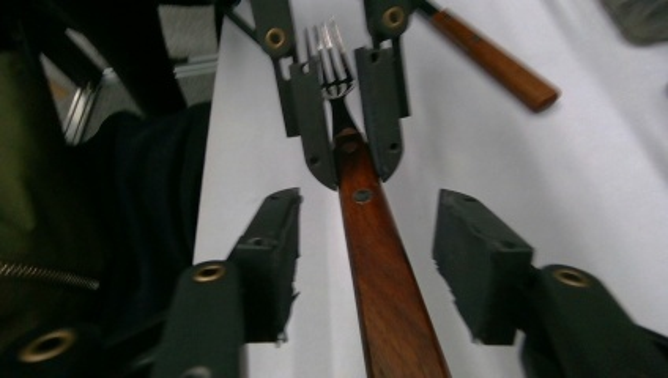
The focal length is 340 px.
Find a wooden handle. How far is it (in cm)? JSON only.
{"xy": [531, 90], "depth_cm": 18.7}
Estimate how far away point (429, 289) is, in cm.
15.4
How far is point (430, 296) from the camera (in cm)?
15.2
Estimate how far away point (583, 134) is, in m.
0.183
